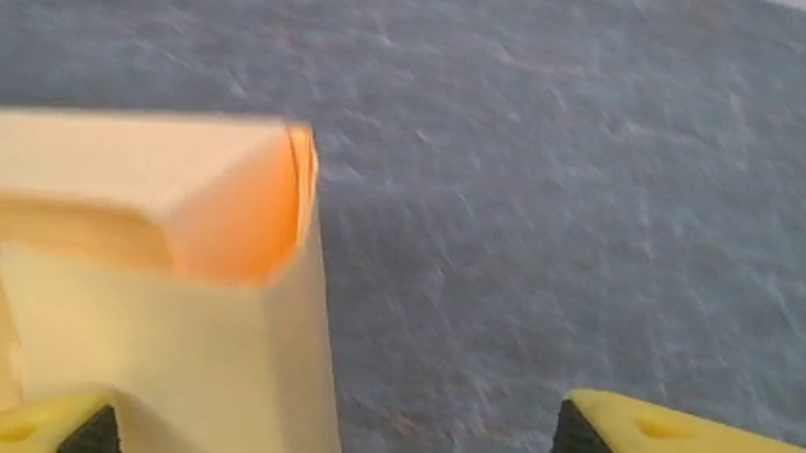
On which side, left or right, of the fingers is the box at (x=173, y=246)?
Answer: left
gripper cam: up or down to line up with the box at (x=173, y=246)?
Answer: up
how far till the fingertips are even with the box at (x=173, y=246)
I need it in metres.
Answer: 0.009
